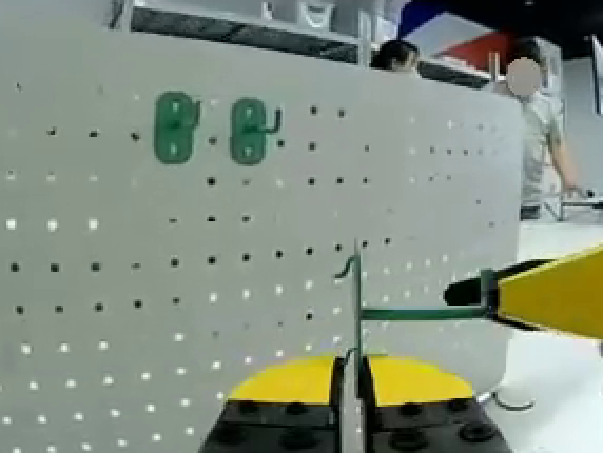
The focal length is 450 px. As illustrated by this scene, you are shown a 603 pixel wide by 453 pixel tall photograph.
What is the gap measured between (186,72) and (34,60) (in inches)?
3.83

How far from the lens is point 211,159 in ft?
0.917

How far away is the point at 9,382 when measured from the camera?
22.6 centimetres

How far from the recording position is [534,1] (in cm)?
348.7

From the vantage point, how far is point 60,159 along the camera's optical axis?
0.229m

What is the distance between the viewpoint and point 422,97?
1.222ft

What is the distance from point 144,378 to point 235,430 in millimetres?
225

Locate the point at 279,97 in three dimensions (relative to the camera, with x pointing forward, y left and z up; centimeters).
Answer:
(29.8, 1.6, 8.8)

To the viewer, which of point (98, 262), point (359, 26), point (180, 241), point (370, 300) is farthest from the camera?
point (359, 26)

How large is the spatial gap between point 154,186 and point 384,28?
111.30 inches

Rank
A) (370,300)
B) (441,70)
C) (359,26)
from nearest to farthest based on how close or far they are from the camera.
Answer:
(370,300), (359,26), (441,70)

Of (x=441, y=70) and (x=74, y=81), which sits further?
(x=441, y=70)

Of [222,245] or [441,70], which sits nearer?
[222,245]

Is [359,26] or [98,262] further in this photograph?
[359,26]

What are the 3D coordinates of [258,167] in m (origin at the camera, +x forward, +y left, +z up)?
(0.298, 0.029, 0.039)

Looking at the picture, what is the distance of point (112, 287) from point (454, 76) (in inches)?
133.64

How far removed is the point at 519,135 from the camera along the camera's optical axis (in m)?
0.471

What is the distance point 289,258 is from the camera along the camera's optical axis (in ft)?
1.056

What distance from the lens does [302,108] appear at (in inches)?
12.17

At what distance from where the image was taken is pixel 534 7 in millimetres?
3614

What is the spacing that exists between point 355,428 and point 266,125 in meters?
0.281

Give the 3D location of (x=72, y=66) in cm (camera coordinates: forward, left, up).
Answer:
(22.3, 13.6, 8.6)

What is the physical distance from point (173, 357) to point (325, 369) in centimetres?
21.0
